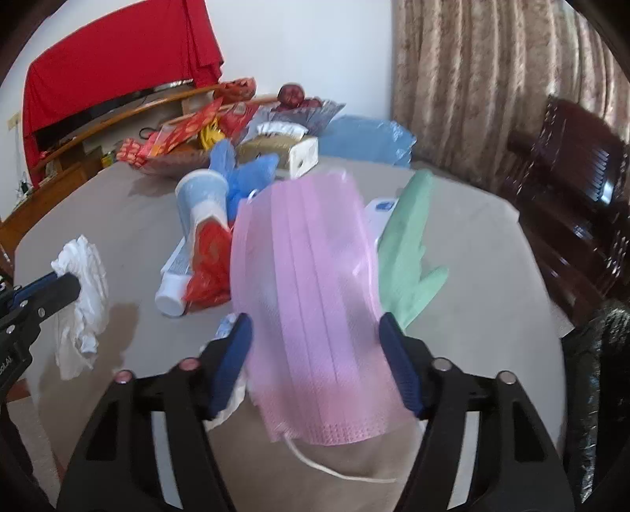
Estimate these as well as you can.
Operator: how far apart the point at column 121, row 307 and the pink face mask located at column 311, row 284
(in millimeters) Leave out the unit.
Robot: 203
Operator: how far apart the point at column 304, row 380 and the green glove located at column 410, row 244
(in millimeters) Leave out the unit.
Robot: 102
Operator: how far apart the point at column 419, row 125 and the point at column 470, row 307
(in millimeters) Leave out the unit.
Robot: 2182
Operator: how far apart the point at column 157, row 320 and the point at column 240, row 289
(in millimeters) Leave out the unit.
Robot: 108
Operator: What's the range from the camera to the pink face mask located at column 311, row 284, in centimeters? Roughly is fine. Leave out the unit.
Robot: 12
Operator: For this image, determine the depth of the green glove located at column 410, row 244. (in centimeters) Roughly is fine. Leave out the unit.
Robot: 14
